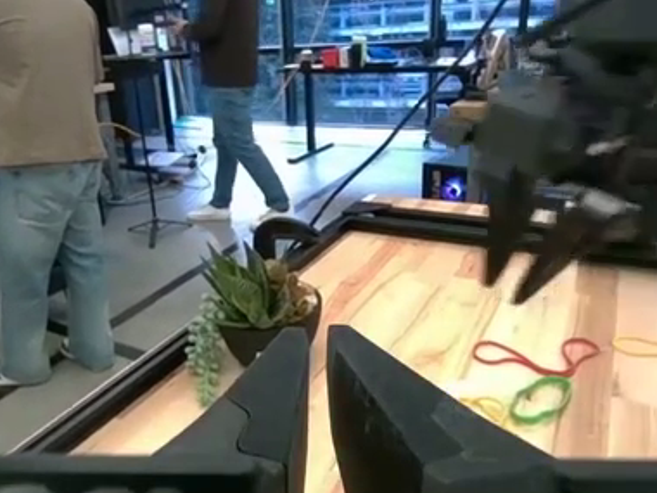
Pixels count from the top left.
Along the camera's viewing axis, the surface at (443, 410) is 0.073 m out.
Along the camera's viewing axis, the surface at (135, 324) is 2.481 m out.
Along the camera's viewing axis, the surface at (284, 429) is 0.066 m out.
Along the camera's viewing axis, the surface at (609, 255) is 0.728 m out.
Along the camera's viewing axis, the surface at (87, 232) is 2.024 m out.
